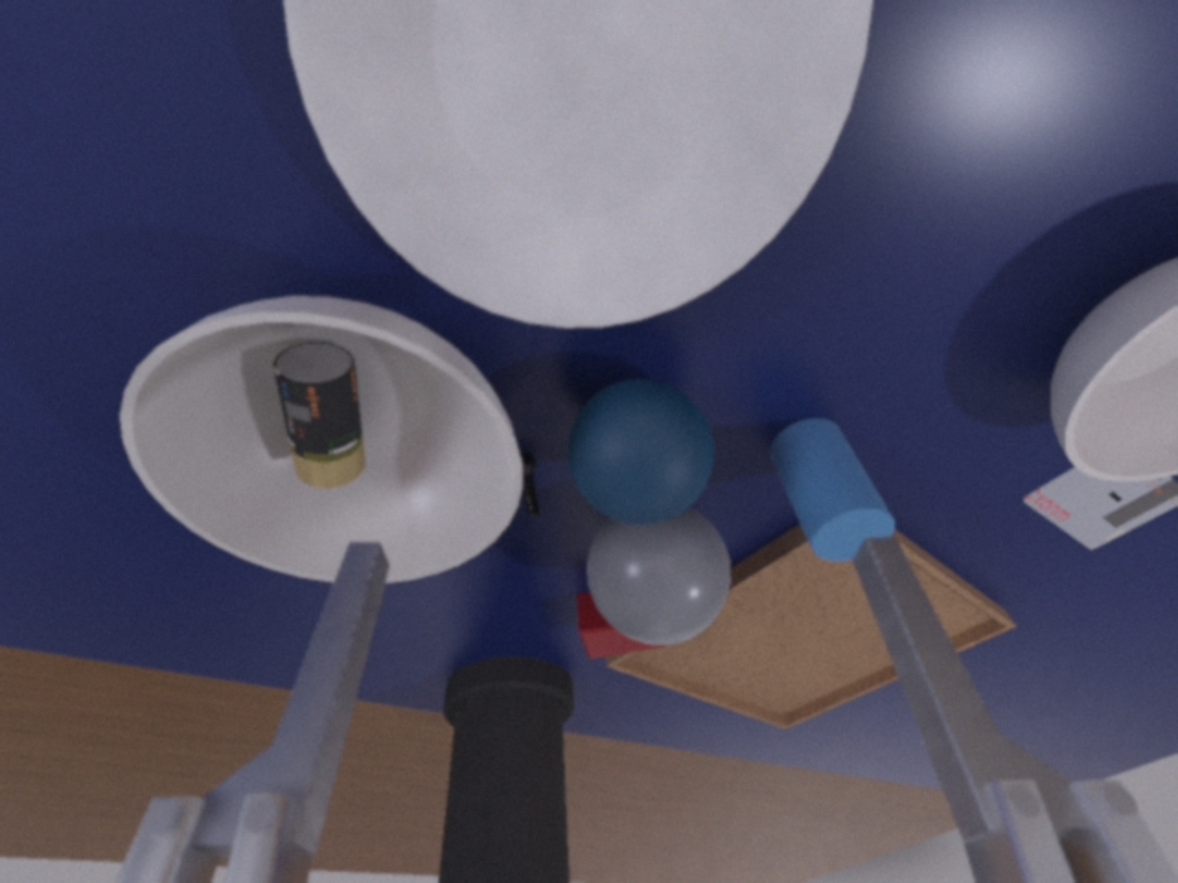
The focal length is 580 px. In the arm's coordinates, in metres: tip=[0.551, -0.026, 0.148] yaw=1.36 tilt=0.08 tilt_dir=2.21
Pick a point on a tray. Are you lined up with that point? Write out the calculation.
Tray: at (803, 633)
Where the gripper would land: (588, 303)
Gap right in the picture ≈ 0.146 m
Gap up in the picture ≈ -0.246 m
Picture right, in the arm's axes = (cos(yaw), sin(yaw)) = (cos(1.36), sin(1.36)) = (0.209, 0.978)
Picture up, in the arm's axes = (-sin(yaw), cos(yaw)) = (-0.978, 0.209)
Move = gap right · picture right + gap up · picture up = 0.146 · (0.209, 0.978) + (-0.246) · (-0.978, 0.209) = (0.271, 0.091) m
New position = tip + move = (0.551, -0.026) + (0.271, 0.091) = (0.822, 0.065) m
Length of the move = √(0.271² + 0.091²) = 0.286 m
Lined up (within 0.02 m)? 0.286 ≥ 0.02, so no
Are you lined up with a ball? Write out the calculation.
Ball: at (641, 451)
Where the gripper would land: (588, 303)
Gap right in the picture ≈ 0.015 m
Gap up in the picture ≈ -0.029 m
Picture right, in the arm's axes = (cos(yaw), sin(yaw)) = (cos(1.36), sin(1.36)) = (0.209, 0.978)
Picture up, in the arm's axes = (-sin(yaw), cos(yaw)) = (-0.978, 0.209)
Move = gap right · picture right + gap up · picture up = 0.015 · (0.209, 0.978) + (-0.029) · (-0.978, 0.209) = (0.031, 0.009) m
New position = tip + move = (0.551, -0.026) + (0.031, 0.009) = (0.582, -0.017) m
Length of the move = √(0.031² + 0.009²) = 0.032 m
Lined up (within 0.02 m)? 0.032 ≥ 0.02, so no
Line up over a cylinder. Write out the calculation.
Cylinder: at (829, 490)
Where the gripper would land: (588, 303)
Gap right in the picture ≈ 0.094 m
Gap up in the picture ≈ -0.063 m
Picture right, in the arm's axes = (cos(yaw), sin(yaw)) = (cos(1.36), sin(1.36)) = (0.209, 0.978)
Picture up, in the arm's axes = (-sin(yaw), cos(yaw)) = (-0.978, 0.209)
Move = gap right · picture right + gap up · picture up = 0.094 · (0.209, 0.978) + (-0.063) · (-0.978, 0.209) = (0.081, 0.079) m
New position = tip + move = (0.551, -0.026) + (0.081, 0.079) = (0.632, 0.053) m
Length of the move = √(0.081² + 0.079²) = 0.113 m
Lined up before moving (within 0.02 m)? 0.113 ≥ 0.02, so no
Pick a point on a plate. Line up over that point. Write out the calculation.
Plate: at (578, 137)
Where the gripper would land: (588, 303)
Gap right in the picture ≈ -0.003 m
Gap up in the picture ≈ 0.058 m
Picture right, in the arm's axes = (cos(yaw), sin(yaw)) = (cos(1.36), sin(1.36)) = (0.209, 0.978)
Picture up, in the arm's axes = (-sin(yaw), cos(yaw)) = (-0.978, 0.209)
Move = gap right · picture right + gap up · picture up = -0.003 · (0.209, 0.978) + 0.058 · (-0.978, 0.209) = (-0.057, 0.009) m
New position = tip + move = (0.551, -0.026) + (-0.057, 0.009) = (0.494, -0.017) m
Length of the move = √((-0.057)² + 0.009²) = 0.058 m
Lined up before moving (within 0.02 m)? 0.058 ≥ 0.02, so no
